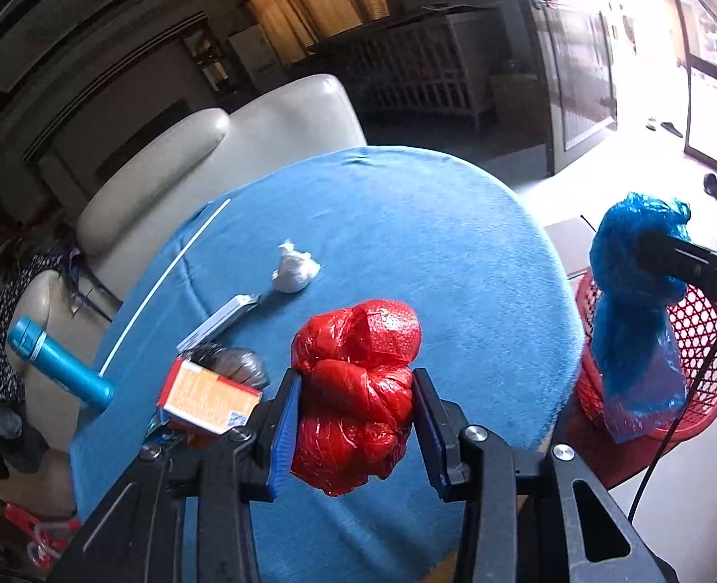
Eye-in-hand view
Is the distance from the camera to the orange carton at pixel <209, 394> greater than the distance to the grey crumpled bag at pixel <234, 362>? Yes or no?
no
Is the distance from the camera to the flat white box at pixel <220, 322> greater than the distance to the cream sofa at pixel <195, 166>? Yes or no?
no
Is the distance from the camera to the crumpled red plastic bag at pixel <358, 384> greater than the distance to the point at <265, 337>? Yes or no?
no
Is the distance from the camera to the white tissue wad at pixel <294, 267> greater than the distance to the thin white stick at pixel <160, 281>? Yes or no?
no
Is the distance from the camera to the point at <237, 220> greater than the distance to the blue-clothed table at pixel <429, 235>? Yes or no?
yes
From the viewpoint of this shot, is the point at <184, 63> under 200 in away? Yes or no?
yes
